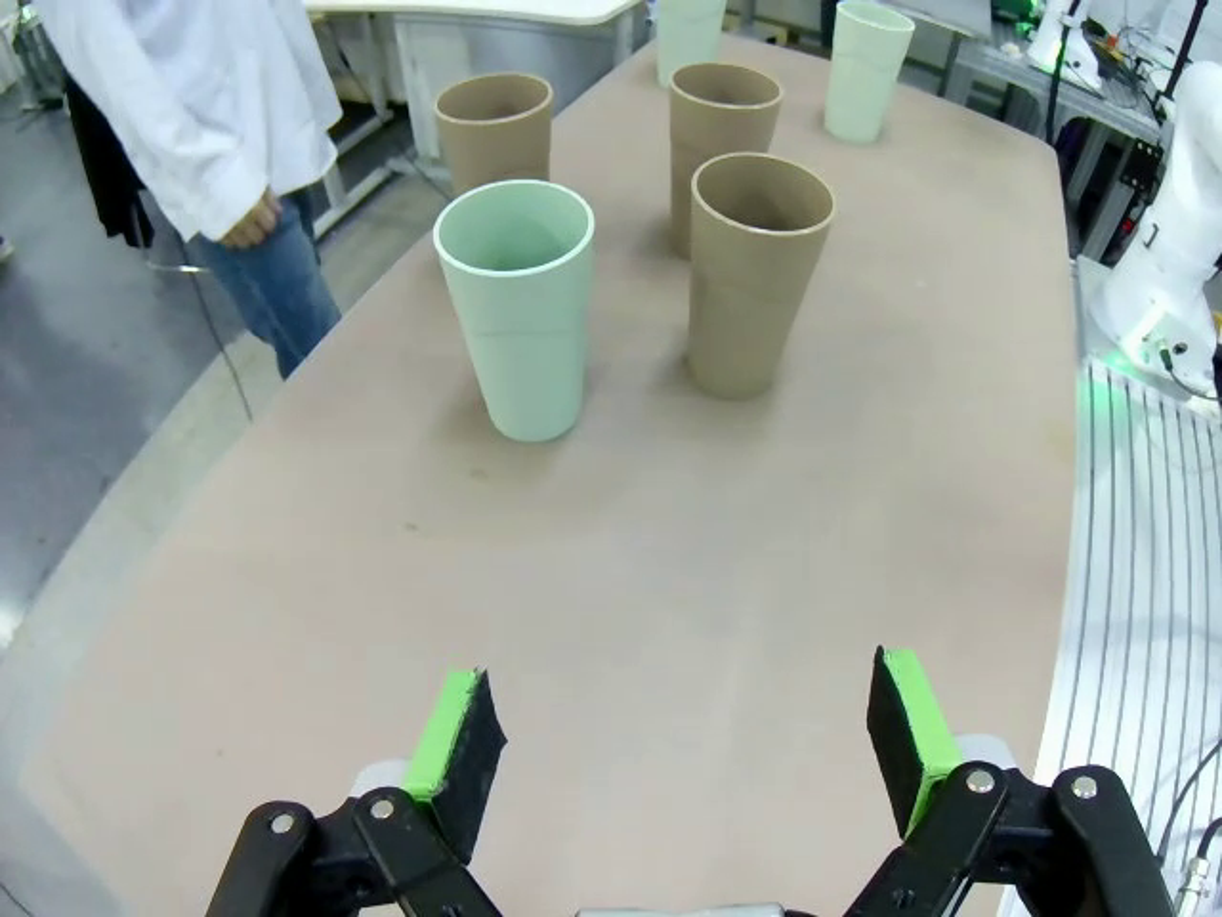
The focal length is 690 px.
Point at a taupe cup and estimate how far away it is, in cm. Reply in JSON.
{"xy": [760, 211], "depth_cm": 44.0}
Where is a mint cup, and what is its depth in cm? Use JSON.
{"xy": [516, 239], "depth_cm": 41.3}
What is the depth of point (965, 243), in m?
0.62
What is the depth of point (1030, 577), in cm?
42.0
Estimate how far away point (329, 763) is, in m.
0.35
